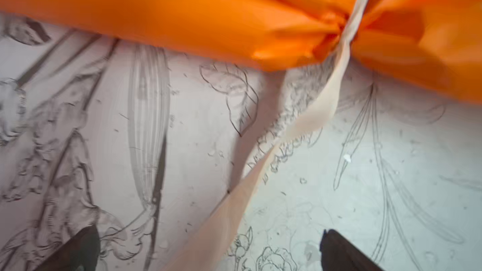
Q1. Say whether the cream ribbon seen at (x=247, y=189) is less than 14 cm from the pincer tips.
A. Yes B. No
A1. A.

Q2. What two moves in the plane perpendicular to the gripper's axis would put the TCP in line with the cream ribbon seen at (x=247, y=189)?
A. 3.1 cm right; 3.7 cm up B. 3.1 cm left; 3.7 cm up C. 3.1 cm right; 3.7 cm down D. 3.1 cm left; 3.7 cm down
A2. C.

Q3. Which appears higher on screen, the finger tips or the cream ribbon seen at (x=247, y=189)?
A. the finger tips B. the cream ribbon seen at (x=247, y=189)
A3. B.

